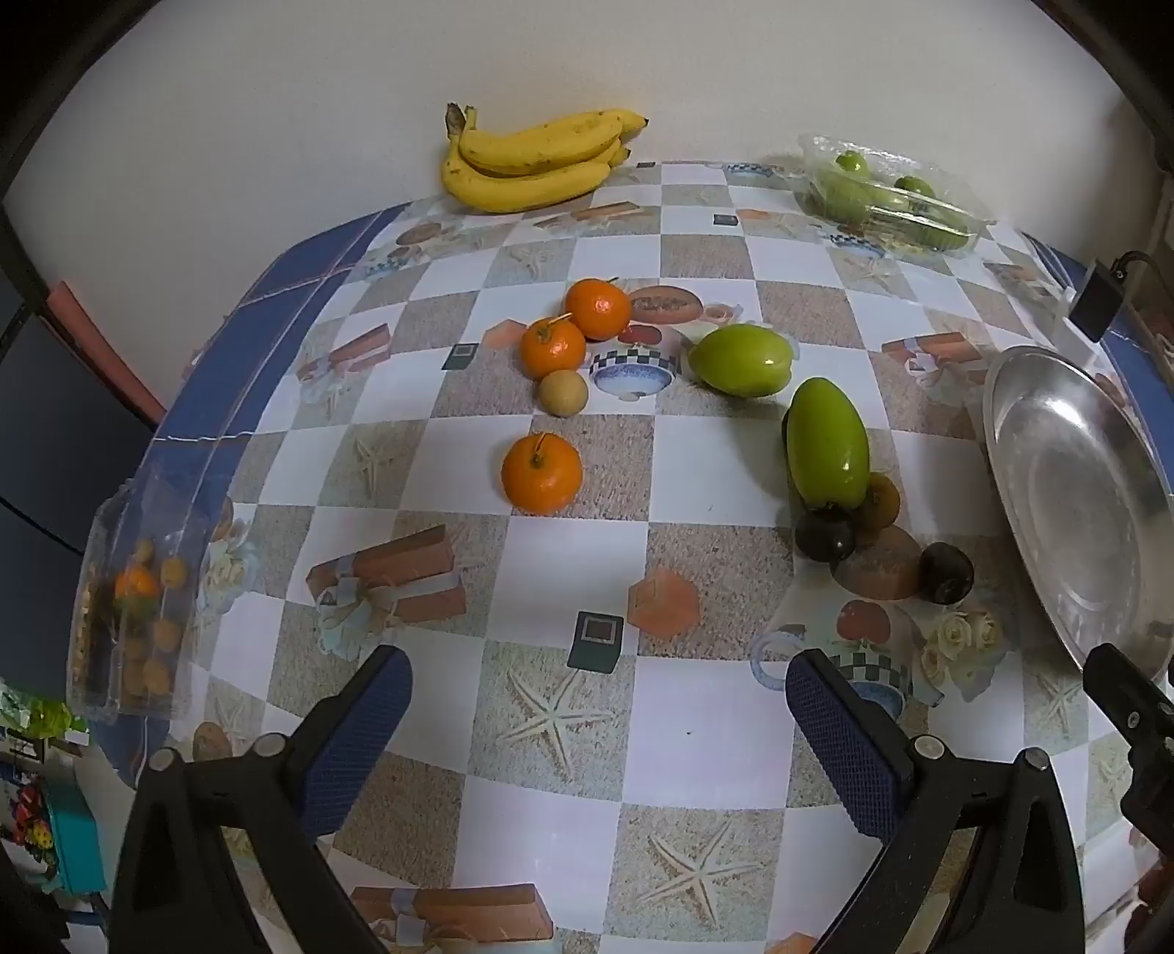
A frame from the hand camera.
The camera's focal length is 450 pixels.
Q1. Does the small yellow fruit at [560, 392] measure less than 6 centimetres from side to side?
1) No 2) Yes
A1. 2

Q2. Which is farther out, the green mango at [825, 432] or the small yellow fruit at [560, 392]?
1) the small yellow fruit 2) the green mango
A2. 1

